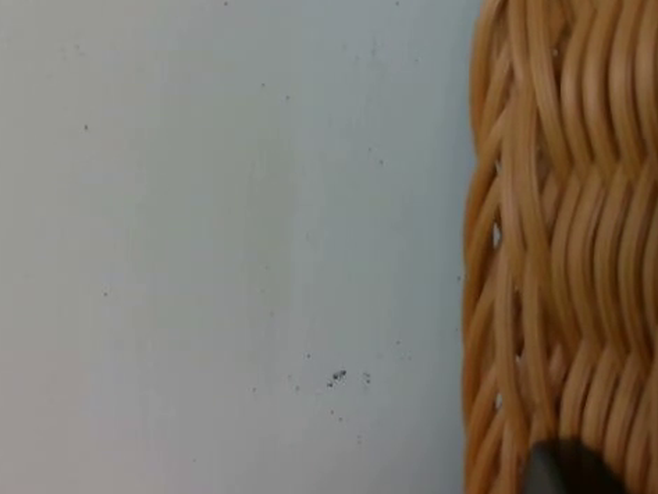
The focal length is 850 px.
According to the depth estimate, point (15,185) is 20.5 cm from the camera.
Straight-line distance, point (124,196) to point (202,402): 6.3 cm.
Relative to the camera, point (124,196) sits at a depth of 22.3 cm.
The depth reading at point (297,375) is 26.0 cm.
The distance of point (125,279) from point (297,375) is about 6.4 cm.
